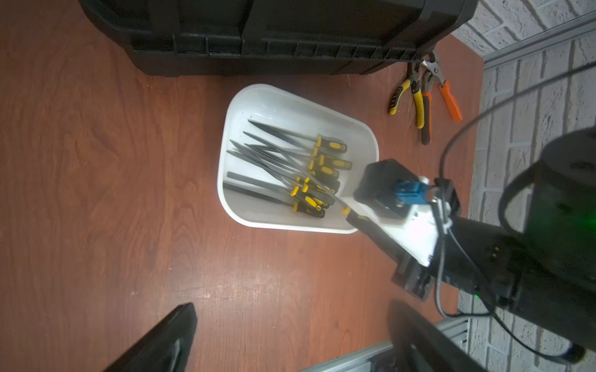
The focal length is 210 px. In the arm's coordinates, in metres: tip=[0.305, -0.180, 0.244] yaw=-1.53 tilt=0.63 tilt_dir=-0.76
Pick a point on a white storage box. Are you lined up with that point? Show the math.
White storage box: at (261, 102)
Spot straight below the gripper: (218, 221)
Offset right in the picture ~ 0.055 m
Offset up in the picture ~ 0.157 m
Picture right, in the arm's axes = (cos(yaw), sin(yaw)) = (cos(-1.53), sin(-1.53)) = (0.041, -0.999)
Picture up, in the arm's axes = (-sin(yaw), cos(yaw)) = (0.999, 0.041)
Move = offset right * picture right + offset up * picture up = 0.055 * (0.041, -0.999) + 0.157 * (0.999, 0.041) = (0.159, -0.049) m
Target = tip + move = (0.305, -0.180) + (0.159, -0.049) = (0.464, -0.229) m
Distance to move = sqrt(0.159**2 + (-0.049)**2) = 0.166 m
Lined up (within 0.02 m)? 0.166 >= 0.02, so no
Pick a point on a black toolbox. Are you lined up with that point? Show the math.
Black toolbox: at (177, 37)
Spot straight below the gripper: (218, 221)
Offset right in the picture ~ -0.046 m
Offset up in the picture ~ 0.164 m
Picture right, in the arm's axes = (cos(yaw), sin(yaw)) = (cos(-1.53), sin(-1.53)) = (0.041, -0.999)
Picture up, in the arm's axes = (-sin(yaw), cos(yaw)) = (0.999, 0.041)
Move = offset right * picture right + offset up * picture up = -0.046 * (0.041, -0.999) + 0.164 * (0.999, 0.041) = (0.162, 0.053) m
Target = tip + move = (0.305, -0.180) + (0.162, 0.053) = (0.467, -0.127) m
Distance to move = sqrt(0.162**2 + 0.053**2) = 0.170 m
Lined up (within 0.02 m)? 0.170 >= 0.02, so no
